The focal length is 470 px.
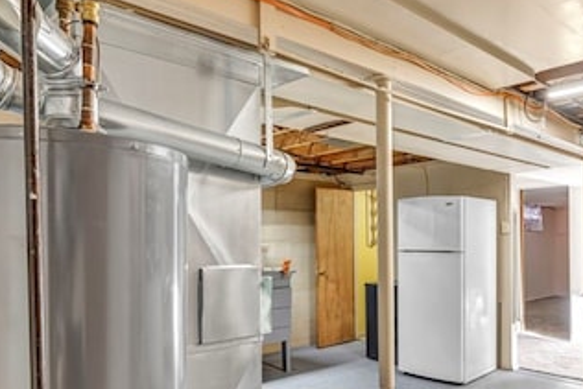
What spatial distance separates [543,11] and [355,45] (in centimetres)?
81

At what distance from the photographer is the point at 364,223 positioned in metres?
6.69

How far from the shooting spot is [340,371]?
4.98 m

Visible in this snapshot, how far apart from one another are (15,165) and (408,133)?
9.41ft

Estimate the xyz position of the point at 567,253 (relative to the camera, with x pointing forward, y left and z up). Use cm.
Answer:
(1101, -720, -149)

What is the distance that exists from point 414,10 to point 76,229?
5.05 ft

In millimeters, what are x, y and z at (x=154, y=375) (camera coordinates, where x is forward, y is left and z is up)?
(969, 255, -356)

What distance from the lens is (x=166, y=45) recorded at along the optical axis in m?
1.95

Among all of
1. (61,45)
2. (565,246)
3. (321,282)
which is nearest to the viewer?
(61,45)

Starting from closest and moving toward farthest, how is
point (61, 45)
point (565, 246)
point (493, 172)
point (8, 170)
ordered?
1. point (8, 170)
2. point (61, 45)
3. point (493, 172)
4. point (565, 246)

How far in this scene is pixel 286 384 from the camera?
4.66 meters

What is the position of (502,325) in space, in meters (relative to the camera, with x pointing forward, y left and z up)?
(4.68, -2.31, -1.43)

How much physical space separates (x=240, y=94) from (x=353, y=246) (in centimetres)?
472

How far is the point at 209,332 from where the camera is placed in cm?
191

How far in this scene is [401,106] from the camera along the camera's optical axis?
8.95ft

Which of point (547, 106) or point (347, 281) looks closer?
point (547, 106)

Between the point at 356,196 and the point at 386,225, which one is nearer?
the point at 386,225

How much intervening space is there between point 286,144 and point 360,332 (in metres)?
3.20

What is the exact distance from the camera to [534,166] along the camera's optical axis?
450 centimetres

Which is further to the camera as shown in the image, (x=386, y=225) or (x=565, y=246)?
(x=565, y=246)

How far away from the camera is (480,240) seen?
4551mm

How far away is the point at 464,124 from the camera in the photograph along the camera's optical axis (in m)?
2.94

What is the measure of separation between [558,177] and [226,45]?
458 cm
